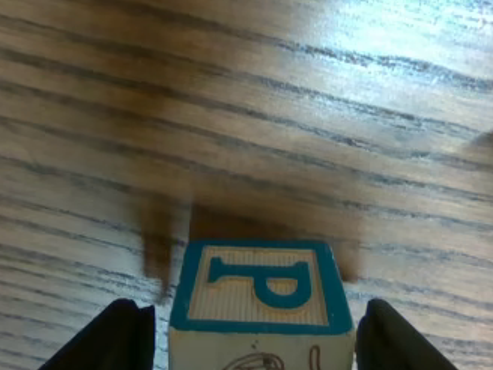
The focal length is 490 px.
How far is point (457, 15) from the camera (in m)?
0.087
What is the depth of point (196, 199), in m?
0.100
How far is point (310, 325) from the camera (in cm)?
7.9
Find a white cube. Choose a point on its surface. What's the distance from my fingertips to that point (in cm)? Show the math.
Where the fingertips would meet: pixel (234, 327), depth ~ 9.5 cm
White cube: pixel (262, 328), depth ~ 7.8 cm
Ahead = object depth - fingertip depth = 7.8 - 9.5 = -1.7 cm
Right of the fingertips ~ 0.5 cm
Down from the fingertips ~ -0.6 cm
Straight-line distance = sqrt(ahead**2 + right**2 + down**2) = sqrt((-1.7)**2 + 0.5**2 + (-0.6)**2) = 1.9 cm
